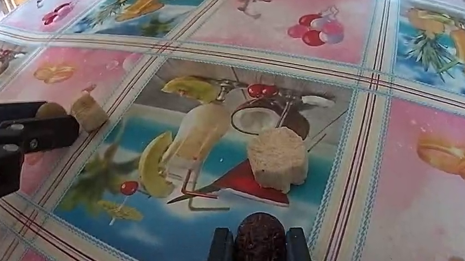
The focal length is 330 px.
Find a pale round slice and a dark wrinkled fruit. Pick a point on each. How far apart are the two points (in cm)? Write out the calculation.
Pale round slice: at (277, 158), depth: about 13.6 cm
Dark wrinkled fruit: at (260, 244), depth: about 11.6 cm
Difference in the image plane: about 3.1 cm
Depth difference = 13.6 - 11.6 = 2.0 cm
Total distance = sqrt(difference in the image plane^2 + depth difference^2) = sqrt(3.1^2 + 2.0^2) = 3.7 cm
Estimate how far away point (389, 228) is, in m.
0.130
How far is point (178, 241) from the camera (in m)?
0.134
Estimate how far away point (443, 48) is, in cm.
20.7
